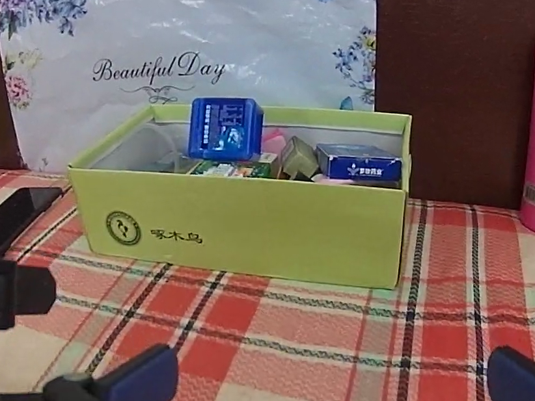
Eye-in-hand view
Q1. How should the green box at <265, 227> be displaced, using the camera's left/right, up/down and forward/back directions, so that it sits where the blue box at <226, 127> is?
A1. 4.1 cm left; 8.6 cm up; 4.1 cm forward

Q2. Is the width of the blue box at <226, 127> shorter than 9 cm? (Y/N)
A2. Y

